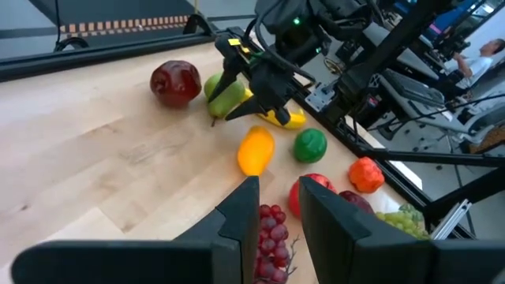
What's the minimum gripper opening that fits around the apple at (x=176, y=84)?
7.9 cm.
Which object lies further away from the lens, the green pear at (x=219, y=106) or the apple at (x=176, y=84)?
The green pear.
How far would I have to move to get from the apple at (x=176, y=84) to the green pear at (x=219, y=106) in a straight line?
9.3 cm.
